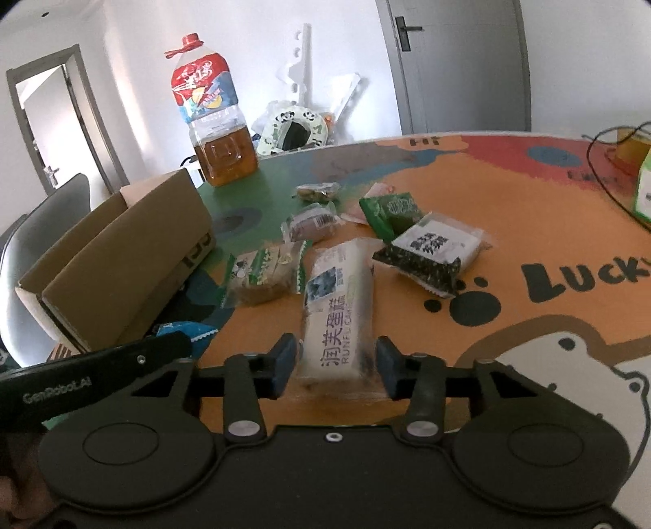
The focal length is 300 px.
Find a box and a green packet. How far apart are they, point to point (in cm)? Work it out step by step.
Box: at (100, 287), depth ≈ 18.9 cm
Green packet: at (392, 215), depth ≈ 25.0 cm
Gap across the image ≈ 24.2 cm
Depth gap = 25.0 - 18.9 = 6.1 cm
Straight-line distance = √(gap across the image² + depth gap²) = √(24.2² + 6.1²) = 25.0 cm
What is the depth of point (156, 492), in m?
0.03
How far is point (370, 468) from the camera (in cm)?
4.6
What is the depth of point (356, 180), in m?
0.39
